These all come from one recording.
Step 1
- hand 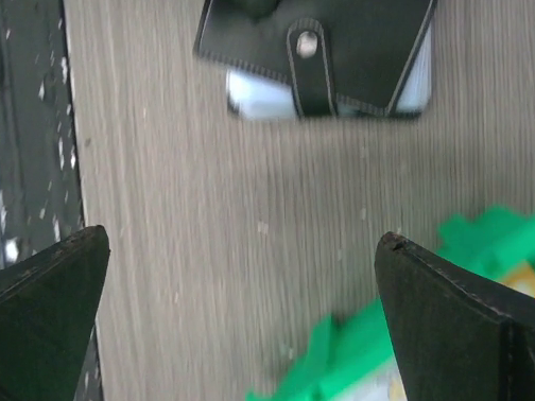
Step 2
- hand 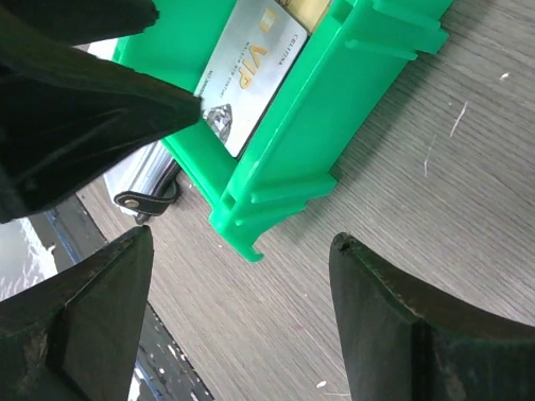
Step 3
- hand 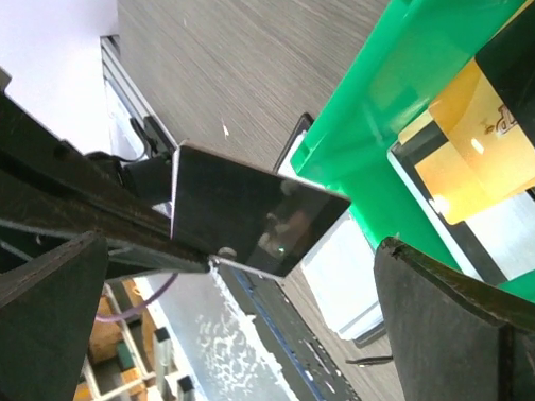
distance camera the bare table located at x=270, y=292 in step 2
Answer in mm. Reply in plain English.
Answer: 298 millimetres, roughly.
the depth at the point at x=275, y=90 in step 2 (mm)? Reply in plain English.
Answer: 242 millimetres, roughly.
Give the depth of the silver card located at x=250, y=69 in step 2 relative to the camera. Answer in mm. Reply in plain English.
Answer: Depth: 251 millimetres.
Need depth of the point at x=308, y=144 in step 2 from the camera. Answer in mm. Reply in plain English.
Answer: Estimated at 205 millimetres.
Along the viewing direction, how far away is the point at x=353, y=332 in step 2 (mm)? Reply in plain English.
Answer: 120 millimetres or so.
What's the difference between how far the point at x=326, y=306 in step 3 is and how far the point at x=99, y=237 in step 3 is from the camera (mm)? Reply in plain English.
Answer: Something like 217 millimetres.
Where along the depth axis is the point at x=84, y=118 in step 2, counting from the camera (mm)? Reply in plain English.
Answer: I'd say 151 millimetres.
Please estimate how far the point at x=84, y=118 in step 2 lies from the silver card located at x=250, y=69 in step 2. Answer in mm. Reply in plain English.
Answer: I'd say 121 millimetres.
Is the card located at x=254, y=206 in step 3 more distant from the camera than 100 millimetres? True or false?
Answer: true
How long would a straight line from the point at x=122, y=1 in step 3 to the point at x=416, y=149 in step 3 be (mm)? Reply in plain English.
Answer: Estimated: 523 millimetres.
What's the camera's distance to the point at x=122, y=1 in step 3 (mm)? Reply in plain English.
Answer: 608 millimetres.
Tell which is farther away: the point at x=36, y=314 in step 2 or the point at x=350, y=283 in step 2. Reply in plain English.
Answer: Farther: the point at x=350, y=283 in step 2
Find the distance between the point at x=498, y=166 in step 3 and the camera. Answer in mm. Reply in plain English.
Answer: Estimated at 199 millimetres.
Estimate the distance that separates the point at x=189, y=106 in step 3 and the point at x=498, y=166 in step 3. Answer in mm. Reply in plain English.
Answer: approx 384 millimetres
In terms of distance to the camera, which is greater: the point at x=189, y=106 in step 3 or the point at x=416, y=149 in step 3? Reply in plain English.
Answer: I'd go with the point at x=189, y=106 in step 3.
